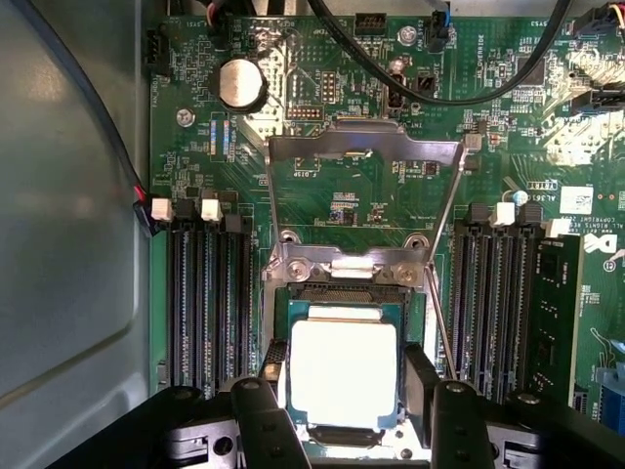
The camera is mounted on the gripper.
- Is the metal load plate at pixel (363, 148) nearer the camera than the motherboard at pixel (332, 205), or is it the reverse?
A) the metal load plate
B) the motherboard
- A
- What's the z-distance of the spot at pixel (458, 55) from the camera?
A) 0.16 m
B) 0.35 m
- A
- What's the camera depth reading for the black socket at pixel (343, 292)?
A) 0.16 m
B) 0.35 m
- A
